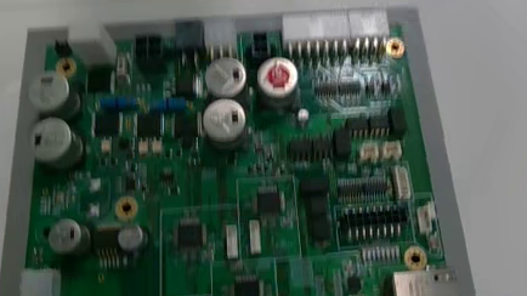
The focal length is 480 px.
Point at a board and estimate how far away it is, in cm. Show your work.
Position in the image: (330, 206)
Opposite edges: (31, 200), (429, 169)
Size in the image = √((429 − 31)² + (200 − 169)²) = 399 px
Physical size ≈ 16.9 cm
Distance from the camera = focal length × physical size / size in the image = 480 × 16.9 / 399 = 20.3 cm
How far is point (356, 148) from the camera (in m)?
0.208
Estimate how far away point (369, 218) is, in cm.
19.8
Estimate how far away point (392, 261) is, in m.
0.195
